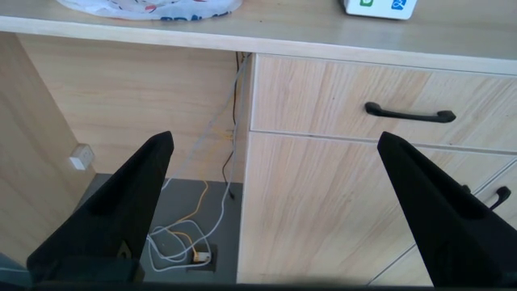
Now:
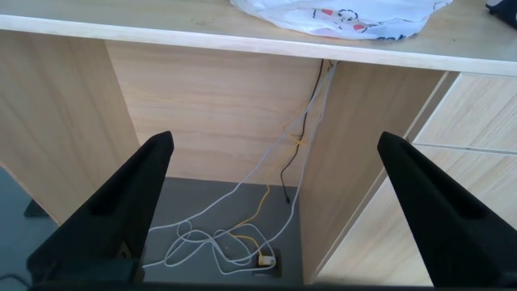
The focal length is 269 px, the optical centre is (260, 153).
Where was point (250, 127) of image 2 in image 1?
[182, 122]
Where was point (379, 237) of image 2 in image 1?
[275, 230]
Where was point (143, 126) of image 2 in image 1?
[77, 122]
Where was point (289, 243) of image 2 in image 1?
[228, 240]
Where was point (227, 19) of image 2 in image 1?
out of view
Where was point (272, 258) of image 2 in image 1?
[208, 254]
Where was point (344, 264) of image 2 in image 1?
[258, 259]
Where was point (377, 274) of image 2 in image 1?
[296, 269]
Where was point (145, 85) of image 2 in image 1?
[68, 79]
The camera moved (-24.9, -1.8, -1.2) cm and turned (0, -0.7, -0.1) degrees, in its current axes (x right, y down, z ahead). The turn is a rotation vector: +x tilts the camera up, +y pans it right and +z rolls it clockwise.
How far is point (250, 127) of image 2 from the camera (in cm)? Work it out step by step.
Match in image 1: (182, 122)
Lens distortion: small
Corrected for the turn = (182, 122) rotated by (0, 0.7, 0.1) degrees = (186, 122)
Shift in x = 186 - 250 = -64 px
Pixels from centre = 186 - 260 = -74 px
Depth = (focal length * move right - pixels from centre * move ahead) / shift = (269 * (-24.9) - (-74) * (-1.2)) / (-64) = (-6698.1 - 88.8) / (-64) = -6786.9 / (-64) = 106.0 cm
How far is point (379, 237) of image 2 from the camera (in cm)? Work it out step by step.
Match in image 1: (275, 230)
Lens distortion: small
Corrected for the turn = (275, 230) rotated by (0, 0.7, 0.1) degrees = (278, 230)
Shift in x = 278 - 379 = -101 px
Pixels from centre = 278 - 260 = 18 px
Depth = (focal length * move right - pixels from centre * move ahead) / shift = (269 * (-24.9) - 18 * (-1.2)) / (-101) = (-6698.1 - (-21.6)) / (-101) = -6676.5 / (-101) = 66.1 cm
